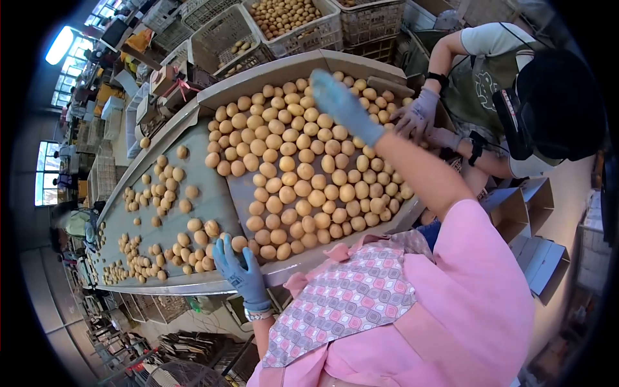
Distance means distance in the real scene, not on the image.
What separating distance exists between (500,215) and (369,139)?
1.129 m

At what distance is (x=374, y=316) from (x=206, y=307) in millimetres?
1399

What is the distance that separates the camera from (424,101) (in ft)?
1.530

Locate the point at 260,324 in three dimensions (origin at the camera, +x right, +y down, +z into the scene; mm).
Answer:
(-131, 302, 386)

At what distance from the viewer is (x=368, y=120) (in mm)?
344

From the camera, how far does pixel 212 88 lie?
0.461 m

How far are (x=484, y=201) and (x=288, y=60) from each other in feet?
4.401

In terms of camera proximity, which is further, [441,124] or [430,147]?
[441,124]

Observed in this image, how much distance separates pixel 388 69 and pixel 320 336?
66.7cm

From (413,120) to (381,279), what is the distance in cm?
46.5

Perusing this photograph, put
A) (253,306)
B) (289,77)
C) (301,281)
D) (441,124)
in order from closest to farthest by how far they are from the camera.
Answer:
(301,281), (253,306), (289,77), (441,124)

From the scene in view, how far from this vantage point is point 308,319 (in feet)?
0.823

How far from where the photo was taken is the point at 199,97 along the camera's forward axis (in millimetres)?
459

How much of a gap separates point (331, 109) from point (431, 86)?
0.353 m

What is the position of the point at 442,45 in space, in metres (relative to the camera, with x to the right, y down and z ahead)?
(0.371, -0.445, 0.360)

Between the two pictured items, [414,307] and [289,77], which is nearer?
[414,307]

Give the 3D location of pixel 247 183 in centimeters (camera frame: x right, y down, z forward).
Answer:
(-20.1, -4.0, 55.5)

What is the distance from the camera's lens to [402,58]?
88.4 cm

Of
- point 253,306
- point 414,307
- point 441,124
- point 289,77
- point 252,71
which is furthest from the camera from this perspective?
point 441,124

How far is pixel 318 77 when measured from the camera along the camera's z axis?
0.357m

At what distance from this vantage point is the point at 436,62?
39.3 centimetres

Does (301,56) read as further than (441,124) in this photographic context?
No

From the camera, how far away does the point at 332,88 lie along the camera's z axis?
1.110 ft
